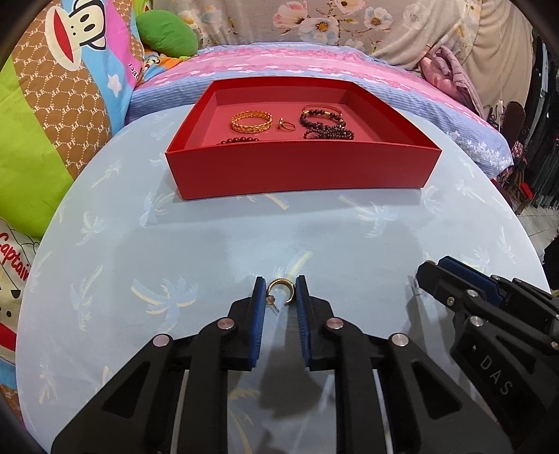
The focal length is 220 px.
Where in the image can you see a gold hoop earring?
(281, 292)

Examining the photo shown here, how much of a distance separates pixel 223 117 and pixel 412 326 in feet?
1.079

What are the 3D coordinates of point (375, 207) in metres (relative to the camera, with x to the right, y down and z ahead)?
(0.081, -0.017, 0.171)

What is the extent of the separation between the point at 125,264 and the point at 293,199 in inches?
5.69

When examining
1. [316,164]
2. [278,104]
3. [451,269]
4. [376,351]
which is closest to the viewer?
[376,351]

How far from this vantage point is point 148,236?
0.148 m

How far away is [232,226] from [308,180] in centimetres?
7.1

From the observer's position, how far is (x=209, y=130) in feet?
0.831

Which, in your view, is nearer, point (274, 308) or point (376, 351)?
point (376, 351)

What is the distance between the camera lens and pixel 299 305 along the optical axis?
97mm

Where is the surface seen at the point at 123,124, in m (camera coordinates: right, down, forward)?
(-0.334, -0.219, 0.329)

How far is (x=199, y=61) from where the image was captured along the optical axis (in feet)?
1.794

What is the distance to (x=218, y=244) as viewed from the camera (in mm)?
146

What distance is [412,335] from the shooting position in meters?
0.105

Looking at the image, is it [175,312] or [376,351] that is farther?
[175,312]

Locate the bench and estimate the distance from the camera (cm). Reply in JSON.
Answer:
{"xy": [210, 244], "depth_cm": 14.6}

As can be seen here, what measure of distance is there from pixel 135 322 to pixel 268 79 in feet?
1.183

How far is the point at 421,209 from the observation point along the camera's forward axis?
0.565 feet

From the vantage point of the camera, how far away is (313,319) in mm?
81
